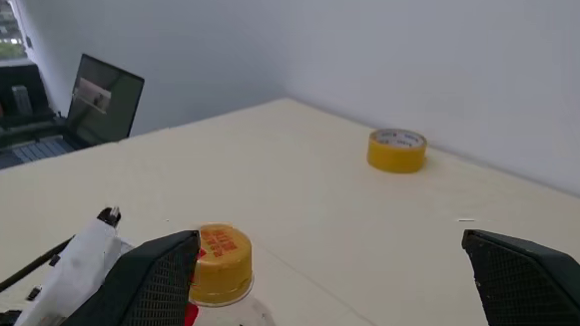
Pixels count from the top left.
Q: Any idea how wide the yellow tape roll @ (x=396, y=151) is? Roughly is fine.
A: ~8 cm
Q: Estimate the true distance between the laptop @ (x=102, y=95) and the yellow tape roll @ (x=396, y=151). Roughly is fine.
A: ~74 cm
